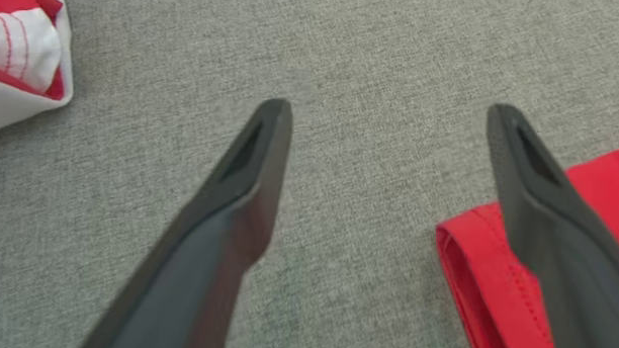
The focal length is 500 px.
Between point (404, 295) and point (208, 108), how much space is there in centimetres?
10.3

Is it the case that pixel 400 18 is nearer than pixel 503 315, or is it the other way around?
pixel 503 315

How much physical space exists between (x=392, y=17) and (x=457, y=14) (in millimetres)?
30

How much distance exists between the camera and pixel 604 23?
208mm

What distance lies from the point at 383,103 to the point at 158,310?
145mm

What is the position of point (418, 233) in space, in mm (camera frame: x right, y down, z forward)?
(39, 21, 180)

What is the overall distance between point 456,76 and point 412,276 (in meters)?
0.09

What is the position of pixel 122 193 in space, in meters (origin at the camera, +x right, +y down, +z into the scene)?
(-0.067, 0.006, 0.192)

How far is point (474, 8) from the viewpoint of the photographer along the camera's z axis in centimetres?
21.6

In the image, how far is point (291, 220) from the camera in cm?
18.4

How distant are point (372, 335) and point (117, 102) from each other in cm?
13.1

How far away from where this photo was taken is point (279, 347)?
17.0 centimetres

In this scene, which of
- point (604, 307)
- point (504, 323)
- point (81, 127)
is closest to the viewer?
point (604, 307)

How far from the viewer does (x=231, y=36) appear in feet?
0.71

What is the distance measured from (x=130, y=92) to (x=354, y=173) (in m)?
0.10

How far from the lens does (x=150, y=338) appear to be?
2.70 inches

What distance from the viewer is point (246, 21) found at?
0.22 meters

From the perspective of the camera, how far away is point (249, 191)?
0.08m

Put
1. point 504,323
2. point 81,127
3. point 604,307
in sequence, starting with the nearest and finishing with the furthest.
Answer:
point 604,307 → point 504,323 → point 81,127

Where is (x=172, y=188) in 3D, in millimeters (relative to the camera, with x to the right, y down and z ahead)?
(-49, 5, 191)

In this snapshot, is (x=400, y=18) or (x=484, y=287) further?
(x=400, y=18)

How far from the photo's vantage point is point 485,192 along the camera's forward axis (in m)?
0.18
